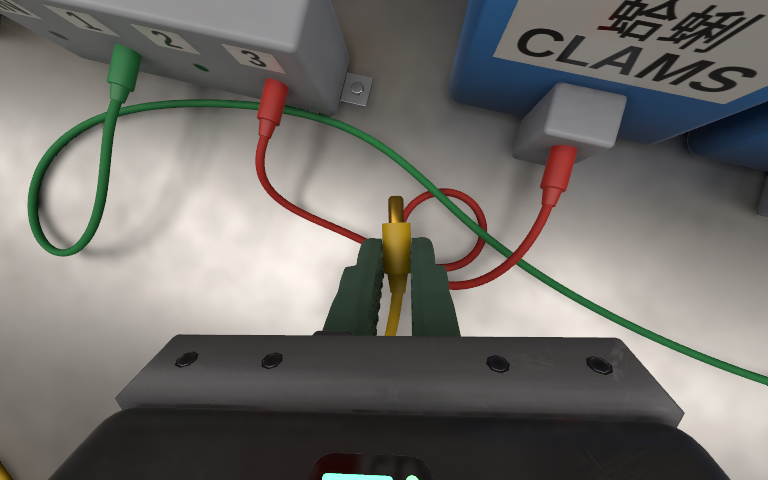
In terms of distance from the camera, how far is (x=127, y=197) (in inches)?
10.36

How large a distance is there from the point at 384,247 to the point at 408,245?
1.2 centimetres

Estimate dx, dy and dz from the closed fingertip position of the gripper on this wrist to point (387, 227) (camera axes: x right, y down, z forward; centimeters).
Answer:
(-0.5, -1.4, -0.8)

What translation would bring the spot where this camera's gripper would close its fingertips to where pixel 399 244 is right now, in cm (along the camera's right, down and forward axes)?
(0.1, -0.5, -1.0)

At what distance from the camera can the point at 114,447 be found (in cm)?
5.4

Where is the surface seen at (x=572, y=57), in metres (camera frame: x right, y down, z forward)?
(0.094, -0.091, 0.153)

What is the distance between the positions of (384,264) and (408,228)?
0.022 metres

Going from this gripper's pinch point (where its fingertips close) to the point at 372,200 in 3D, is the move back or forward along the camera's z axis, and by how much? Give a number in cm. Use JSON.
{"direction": "forward", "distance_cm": 8.2}

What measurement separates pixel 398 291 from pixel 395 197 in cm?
4.8

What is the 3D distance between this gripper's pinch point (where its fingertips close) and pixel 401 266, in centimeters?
1.1

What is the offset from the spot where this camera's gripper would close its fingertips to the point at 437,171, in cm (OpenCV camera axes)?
(3.5, -6.1, 7.7)

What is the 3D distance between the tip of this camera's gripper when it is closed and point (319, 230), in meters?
0.105

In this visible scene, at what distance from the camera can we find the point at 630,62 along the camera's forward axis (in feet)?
0.481

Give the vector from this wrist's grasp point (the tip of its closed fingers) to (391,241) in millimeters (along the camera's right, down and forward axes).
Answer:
(-3, -7, -9)

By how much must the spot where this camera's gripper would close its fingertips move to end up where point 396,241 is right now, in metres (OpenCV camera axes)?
(-0.001, -0.007, -0.010)

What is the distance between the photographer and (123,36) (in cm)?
19.5

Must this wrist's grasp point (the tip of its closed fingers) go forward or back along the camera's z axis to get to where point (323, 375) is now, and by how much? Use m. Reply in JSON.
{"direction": "back", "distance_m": 0.097}

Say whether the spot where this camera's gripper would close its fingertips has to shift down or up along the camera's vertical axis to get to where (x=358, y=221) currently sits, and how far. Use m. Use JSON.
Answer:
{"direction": "up", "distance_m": 0.022}

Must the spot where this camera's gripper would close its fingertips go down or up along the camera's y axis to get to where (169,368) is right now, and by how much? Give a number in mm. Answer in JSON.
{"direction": "down", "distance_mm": 22}
